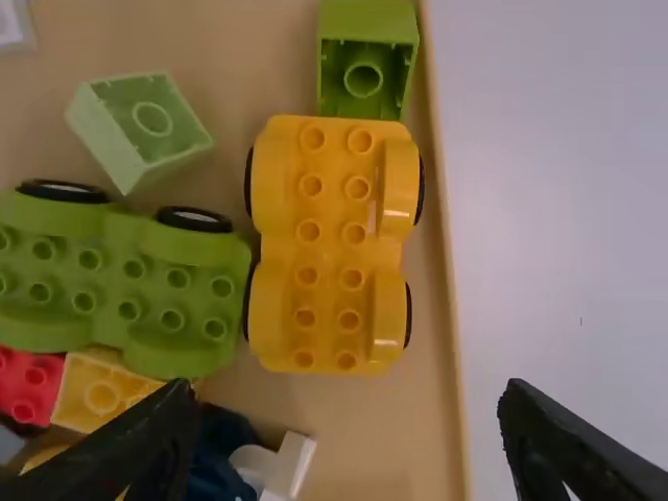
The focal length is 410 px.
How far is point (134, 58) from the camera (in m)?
0.15
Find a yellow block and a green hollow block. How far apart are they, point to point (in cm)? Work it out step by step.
Yellow block: at (335, 182), depth ≈ 14.3 cm
Green hollow block: at (367, 37), depth ≈ 13.0 cm
Difference in the image plane ≈ 4.6 cm
Depth difference = 14.3 − 13.0 = 1.3 cm
Total distance = √(difference in the image plane² + depth difference²) = √(4.6² + 1.3²) = 4.8 cm
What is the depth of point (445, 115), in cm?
16.4
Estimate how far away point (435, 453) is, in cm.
19.1
